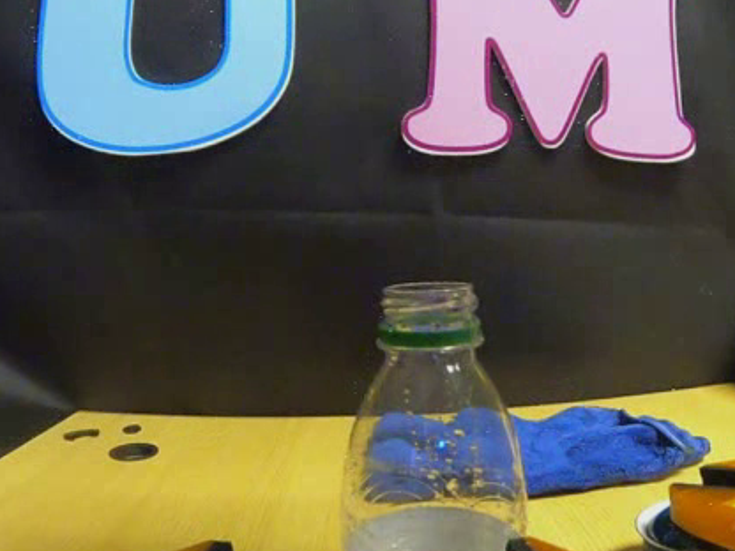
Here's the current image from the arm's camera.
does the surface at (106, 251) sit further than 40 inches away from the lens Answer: no
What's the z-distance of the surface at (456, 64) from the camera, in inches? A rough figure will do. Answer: approximately 21 inches
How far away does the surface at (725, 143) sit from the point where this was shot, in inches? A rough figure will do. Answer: approximately 23 inches
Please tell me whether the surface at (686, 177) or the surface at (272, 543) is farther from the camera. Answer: the surface at (686, 177)
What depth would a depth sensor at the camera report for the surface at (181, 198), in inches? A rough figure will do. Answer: approximately 22 inches
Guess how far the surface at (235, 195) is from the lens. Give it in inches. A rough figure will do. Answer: approximately 22 inches
